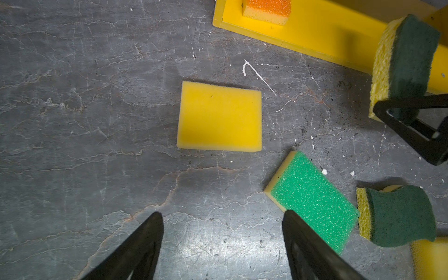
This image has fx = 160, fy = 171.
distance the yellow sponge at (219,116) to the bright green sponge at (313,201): 6.2 in.
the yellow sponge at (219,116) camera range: 7.1 in.
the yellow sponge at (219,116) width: 3.8 in.
